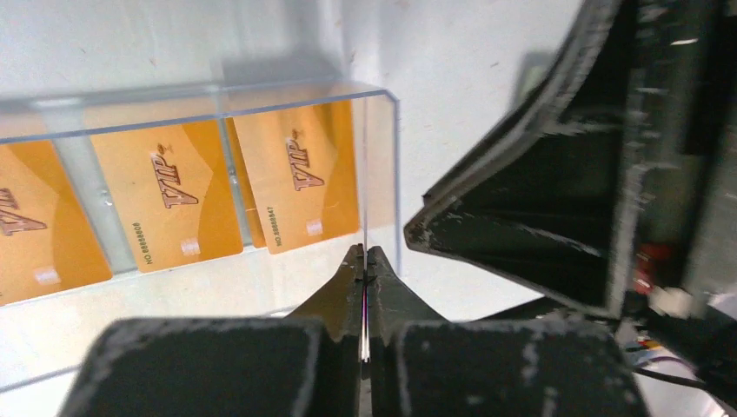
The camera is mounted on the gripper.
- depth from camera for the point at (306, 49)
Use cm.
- It's about 17.3 centimeters away.
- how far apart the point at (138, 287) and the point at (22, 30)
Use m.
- Looks like 0.121 meters.
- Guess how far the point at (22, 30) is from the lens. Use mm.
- 138 millimeters.
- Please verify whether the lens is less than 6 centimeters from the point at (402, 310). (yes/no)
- no
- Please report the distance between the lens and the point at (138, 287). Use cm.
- The depth is 19.4 centimeters.
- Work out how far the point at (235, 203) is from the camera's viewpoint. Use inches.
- The depth is 7.4 inches.
